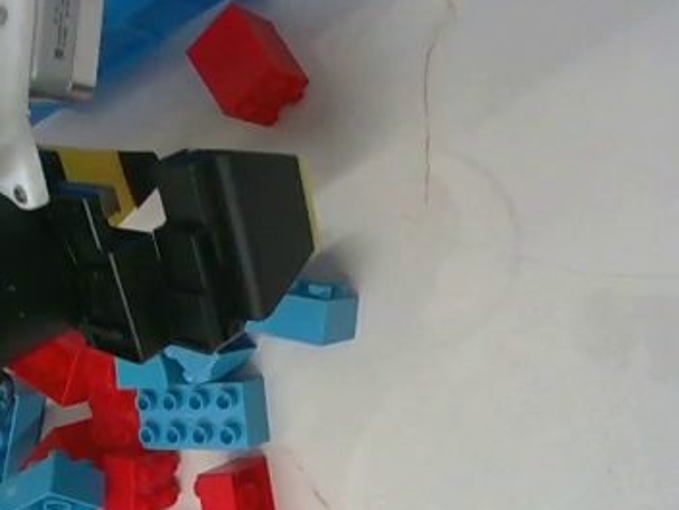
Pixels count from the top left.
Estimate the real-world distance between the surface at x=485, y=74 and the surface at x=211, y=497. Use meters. approximately 0.218 meters
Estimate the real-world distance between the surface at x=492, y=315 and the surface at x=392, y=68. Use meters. approximately 0.113 meters
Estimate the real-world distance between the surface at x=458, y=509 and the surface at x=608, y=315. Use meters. approximately 0.102 meters
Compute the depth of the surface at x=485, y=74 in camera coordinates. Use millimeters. approximately 311 millimeters
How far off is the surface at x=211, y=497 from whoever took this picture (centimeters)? approximately 33.7 centimeters
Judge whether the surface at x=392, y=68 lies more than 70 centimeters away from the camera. nope
